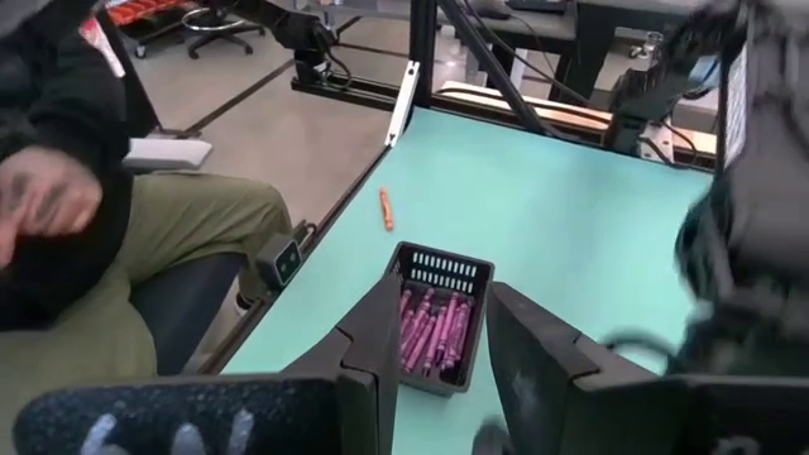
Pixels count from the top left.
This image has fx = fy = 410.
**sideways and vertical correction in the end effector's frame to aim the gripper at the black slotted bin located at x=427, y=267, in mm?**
right 8 mm and down 152 mm

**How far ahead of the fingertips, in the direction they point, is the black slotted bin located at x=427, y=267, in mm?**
342 mm

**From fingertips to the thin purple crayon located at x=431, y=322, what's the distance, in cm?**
35.3 cm

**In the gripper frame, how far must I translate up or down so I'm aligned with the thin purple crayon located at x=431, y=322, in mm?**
down 197 mm

